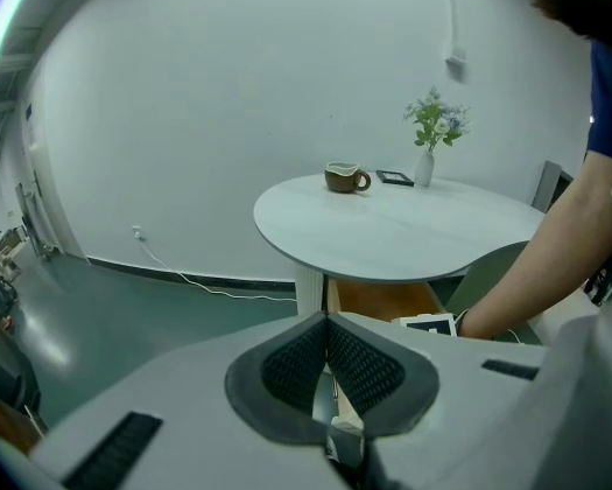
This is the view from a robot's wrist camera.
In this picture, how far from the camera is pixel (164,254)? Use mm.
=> Approximately 1020 mm.
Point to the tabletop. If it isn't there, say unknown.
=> (412,230)
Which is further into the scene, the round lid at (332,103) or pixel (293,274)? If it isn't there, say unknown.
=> unknown
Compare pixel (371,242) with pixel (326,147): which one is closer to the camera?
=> Closer: pixel (371,242)
